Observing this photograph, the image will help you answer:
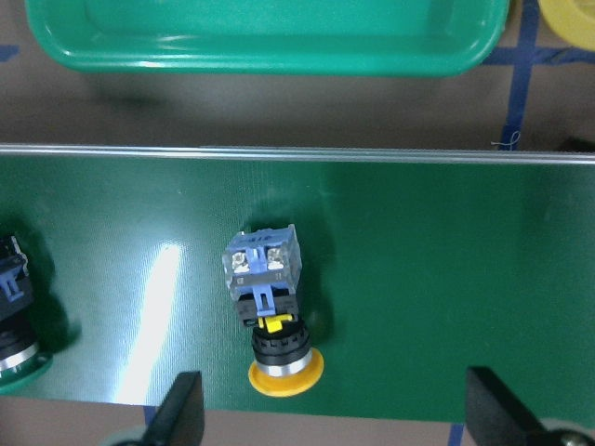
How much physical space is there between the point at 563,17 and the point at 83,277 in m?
0.278

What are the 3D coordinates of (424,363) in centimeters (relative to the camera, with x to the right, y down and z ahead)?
(6.8, 7.6, 23.4)

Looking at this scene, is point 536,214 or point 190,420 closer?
point 190,420

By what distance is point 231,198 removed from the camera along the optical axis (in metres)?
0.212

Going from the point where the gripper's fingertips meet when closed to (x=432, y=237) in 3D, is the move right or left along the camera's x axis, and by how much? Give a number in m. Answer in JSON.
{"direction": "right", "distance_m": 0.053}

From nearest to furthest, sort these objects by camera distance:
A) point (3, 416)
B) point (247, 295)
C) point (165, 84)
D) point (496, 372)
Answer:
point (247, 295) < point (496, 372) < point (165, 84) < point (3, 416)

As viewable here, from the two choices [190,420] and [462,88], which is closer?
[190,420]

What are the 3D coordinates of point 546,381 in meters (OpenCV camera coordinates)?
(0.133, 0.085, 0.232)

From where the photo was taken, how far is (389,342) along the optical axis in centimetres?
23.2

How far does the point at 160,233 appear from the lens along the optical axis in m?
0.221

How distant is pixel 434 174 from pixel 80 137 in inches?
8.67

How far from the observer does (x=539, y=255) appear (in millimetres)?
209

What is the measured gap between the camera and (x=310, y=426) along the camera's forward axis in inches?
13.66

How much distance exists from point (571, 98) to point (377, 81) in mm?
111

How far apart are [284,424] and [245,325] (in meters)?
0.186

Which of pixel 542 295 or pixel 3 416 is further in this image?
pixel 3 416

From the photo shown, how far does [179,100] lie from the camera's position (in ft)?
0.870

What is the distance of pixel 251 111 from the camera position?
264 mm

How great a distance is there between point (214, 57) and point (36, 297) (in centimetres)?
16.5

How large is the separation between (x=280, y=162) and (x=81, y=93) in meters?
0.151

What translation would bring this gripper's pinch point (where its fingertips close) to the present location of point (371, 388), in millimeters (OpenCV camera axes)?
(29, 35, 82)

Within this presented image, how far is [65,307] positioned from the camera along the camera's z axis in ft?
0.787

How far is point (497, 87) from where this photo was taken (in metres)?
0.249

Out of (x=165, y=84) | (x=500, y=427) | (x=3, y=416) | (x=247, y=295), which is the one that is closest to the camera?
(x=500, y=427)

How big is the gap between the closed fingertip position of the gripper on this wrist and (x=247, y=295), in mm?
57

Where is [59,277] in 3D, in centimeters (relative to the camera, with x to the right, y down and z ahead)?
(-13.0, 2.9, 23.4)

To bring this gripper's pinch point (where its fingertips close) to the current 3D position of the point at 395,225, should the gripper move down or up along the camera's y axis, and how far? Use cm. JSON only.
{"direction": "up", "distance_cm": 5.7}
